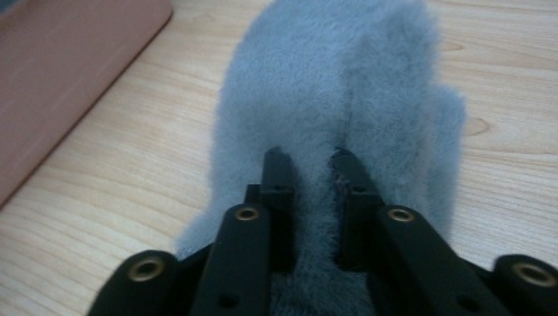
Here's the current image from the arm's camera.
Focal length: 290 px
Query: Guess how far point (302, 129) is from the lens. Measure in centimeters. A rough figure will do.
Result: 11 cm
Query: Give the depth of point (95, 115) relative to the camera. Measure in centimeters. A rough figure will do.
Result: 20 cm
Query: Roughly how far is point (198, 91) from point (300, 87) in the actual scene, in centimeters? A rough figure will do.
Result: 11 cm
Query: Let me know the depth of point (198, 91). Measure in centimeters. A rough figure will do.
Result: 20 cm
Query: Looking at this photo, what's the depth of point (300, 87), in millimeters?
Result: 114 mm
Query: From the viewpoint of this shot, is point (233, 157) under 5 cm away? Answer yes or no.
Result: no
